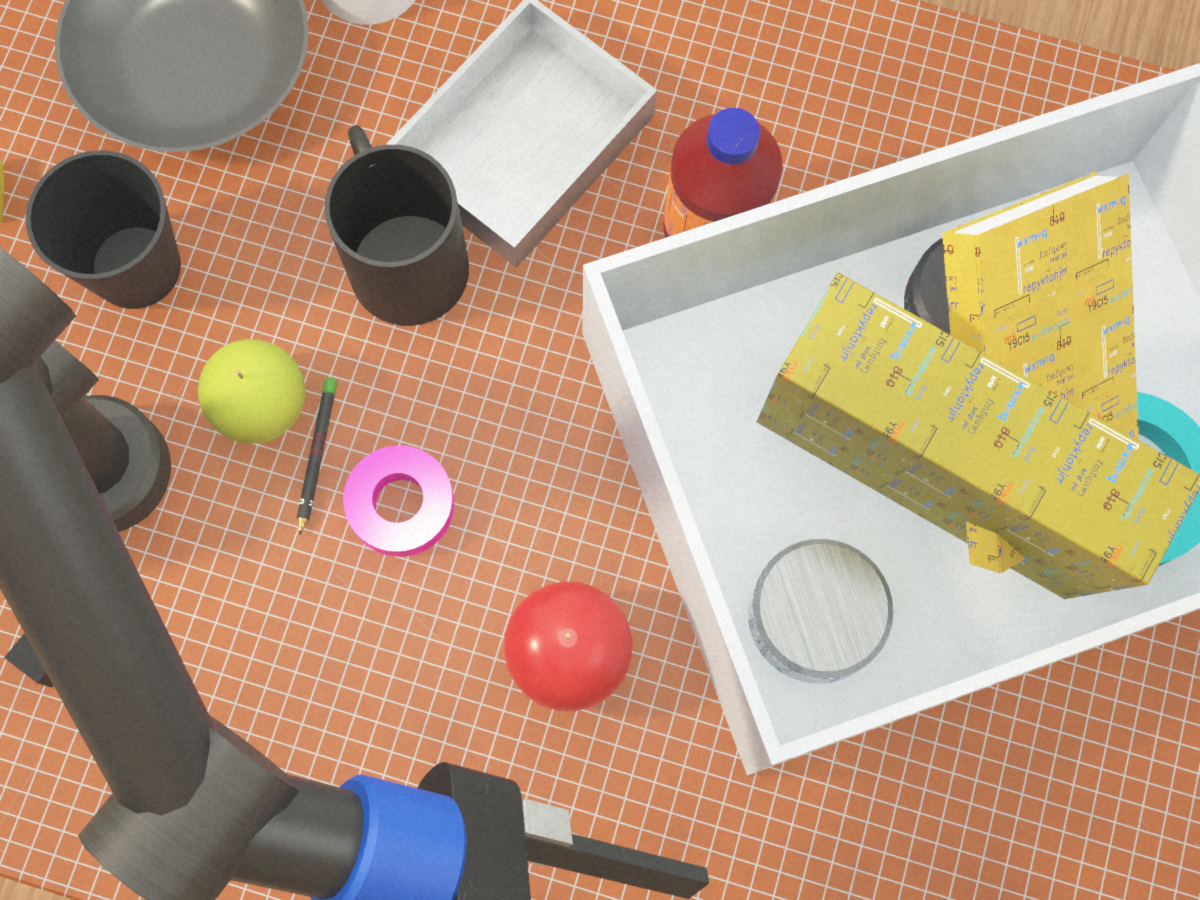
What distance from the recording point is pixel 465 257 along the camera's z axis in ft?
3.16

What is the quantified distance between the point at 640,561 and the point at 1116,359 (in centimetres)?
31.1

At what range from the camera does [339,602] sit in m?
0.94

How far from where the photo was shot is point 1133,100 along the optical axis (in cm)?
90.6

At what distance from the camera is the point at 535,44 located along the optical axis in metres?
1.03

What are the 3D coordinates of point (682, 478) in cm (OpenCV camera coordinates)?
(5.2, 1.8, 95.7)

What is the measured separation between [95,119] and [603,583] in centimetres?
44.8

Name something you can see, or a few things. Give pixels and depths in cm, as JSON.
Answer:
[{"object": "bowl", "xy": [179, 66], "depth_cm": 102.5}, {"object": "bottle", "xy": [720, 170], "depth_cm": 88.7}]

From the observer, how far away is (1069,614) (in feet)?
3.08

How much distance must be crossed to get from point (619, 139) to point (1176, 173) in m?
0.36

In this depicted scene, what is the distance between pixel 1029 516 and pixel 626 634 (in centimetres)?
24.4

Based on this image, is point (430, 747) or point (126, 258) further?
point (126, 258)

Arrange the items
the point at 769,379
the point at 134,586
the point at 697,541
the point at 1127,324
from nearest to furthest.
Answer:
the point at 134,586
the point at 697,541
the point at 1127,324
the point at 769,379

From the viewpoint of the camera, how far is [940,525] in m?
0.92

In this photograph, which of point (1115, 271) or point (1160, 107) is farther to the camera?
point (1160, 107)

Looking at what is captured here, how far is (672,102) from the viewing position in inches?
40.47

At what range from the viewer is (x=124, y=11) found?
40.43 inches

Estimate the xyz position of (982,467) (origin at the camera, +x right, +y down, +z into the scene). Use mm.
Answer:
(198, 9, 778)
